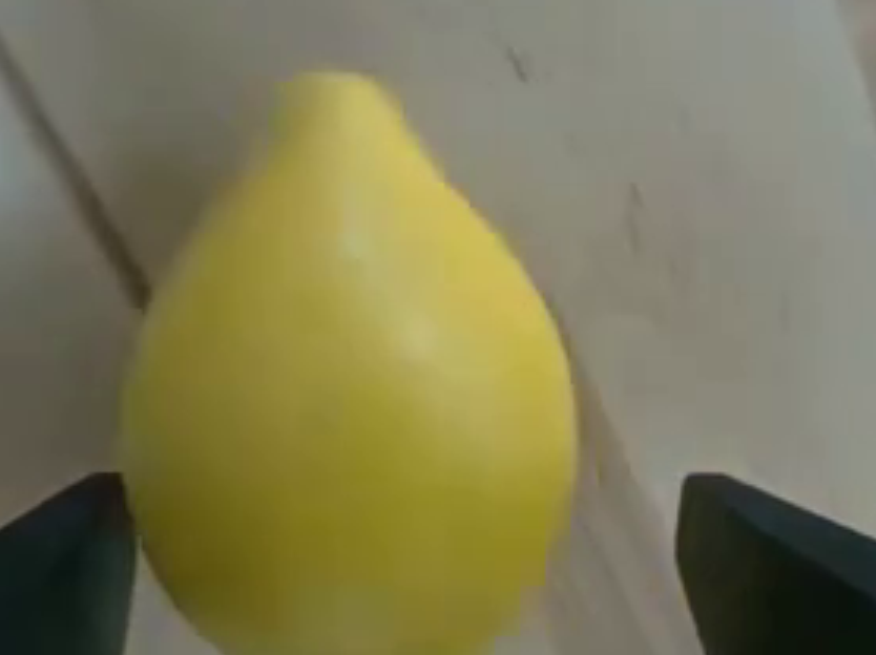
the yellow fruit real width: 4.4 cm
